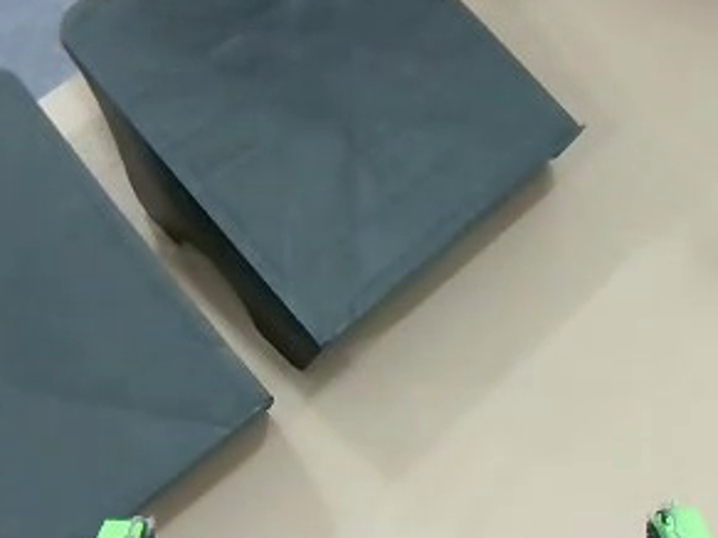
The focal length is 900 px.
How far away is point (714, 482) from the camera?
488 millimetres

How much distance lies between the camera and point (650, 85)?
2.040 feet

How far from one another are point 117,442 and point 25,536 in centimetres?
6.8

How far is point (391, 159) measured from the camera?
19.86 inches

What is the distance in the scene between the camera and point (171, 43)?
50.0 cm

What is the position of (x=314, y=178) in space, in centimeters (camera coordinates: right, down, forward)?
(-2.5, -5.0, 49.3)

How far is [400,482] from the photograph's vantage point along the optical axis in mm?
492

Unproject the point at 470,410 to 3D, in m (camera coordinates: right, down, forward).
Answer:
(0.064, 0.082, 0.511)

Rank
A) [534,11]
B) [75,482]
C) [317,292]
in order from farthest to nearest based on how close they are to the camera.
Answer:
1. [534,11]
2. [317,292]
3. [75,482]

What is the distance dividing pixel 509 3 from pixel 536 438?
0.34m

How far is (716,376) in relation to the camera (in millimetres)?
518

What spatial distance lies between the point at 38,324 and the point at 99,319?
33 mm

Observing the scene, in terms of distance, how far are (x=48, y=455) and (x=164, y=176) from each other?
167 millimetres

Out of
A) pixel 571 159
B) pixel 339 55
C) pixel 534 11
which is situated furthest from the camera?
pixel 534 11

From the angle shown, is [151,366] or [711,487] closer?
[151,366]

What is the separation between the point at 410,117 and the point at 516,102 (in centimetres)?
6.8

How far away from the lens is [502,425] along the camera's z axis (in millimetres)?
507

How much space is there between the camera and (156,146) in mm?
480

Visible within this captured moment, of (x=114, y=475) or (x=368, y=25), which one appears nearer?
(x=114, y=475)

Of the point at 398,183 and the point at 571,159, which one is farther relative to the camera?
the point at 571,159

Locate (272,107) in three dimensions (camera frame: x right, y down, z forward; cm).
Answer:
(-4.9, -9.2, 50.1)

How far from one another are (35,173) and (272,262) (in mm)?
139

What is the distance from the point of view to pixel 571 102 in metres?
0.61
